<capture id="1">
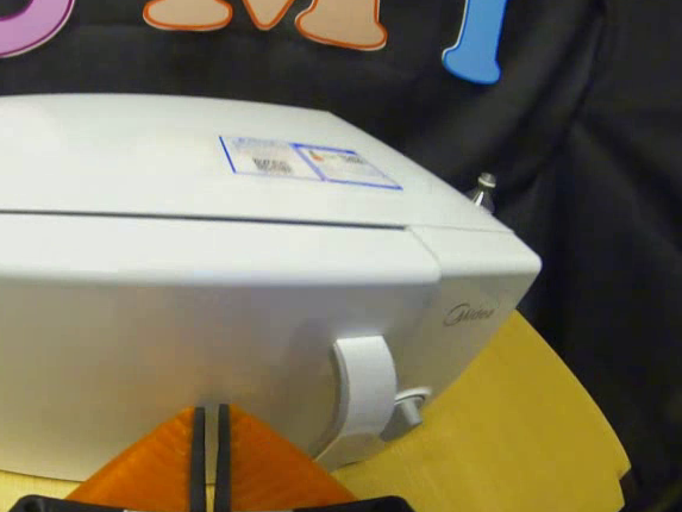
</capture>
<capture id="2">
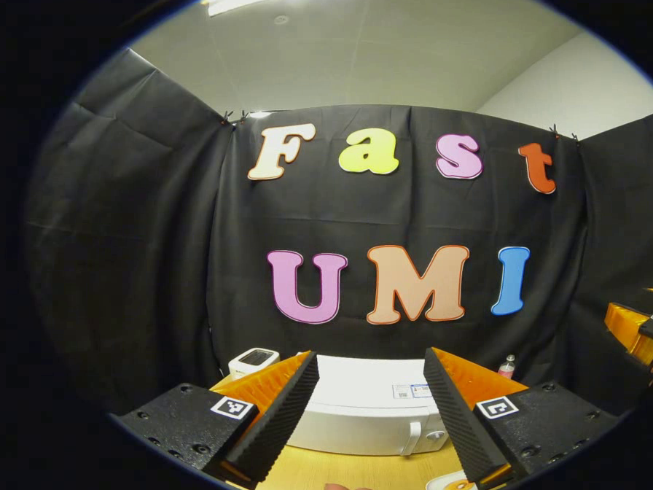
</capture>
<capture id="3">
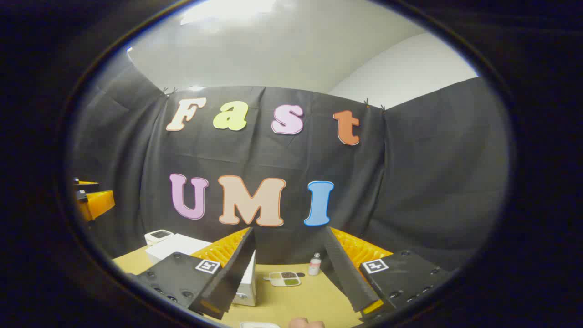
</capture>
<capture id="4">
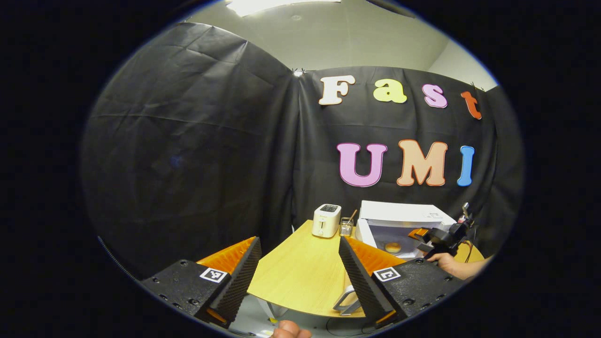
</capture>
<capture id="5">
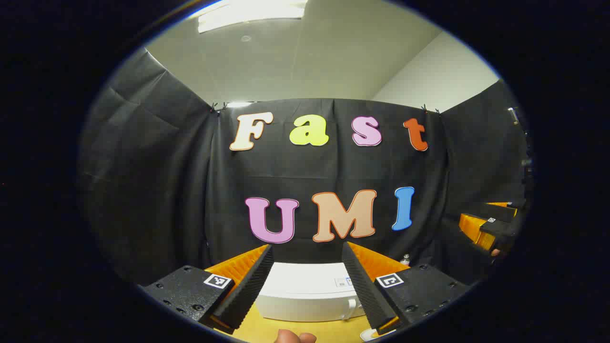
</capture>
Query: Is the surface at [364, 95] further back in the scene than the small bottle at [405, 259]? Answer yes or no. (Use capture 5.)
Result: yes
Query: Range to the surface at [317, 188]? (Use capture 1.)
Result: 15.6 cm
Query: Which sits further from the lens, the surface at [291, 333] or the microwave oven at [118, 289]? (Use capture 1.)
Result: the surface at [291, 333]
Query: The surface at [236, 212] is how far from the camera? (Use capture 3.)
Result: 72.4 cm
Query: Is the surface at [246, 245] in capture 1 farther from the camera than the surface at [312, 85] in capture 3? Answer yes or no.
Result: no
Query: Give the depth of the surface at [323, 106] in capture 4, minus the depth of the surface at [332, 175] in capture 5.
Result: 20.4 cm
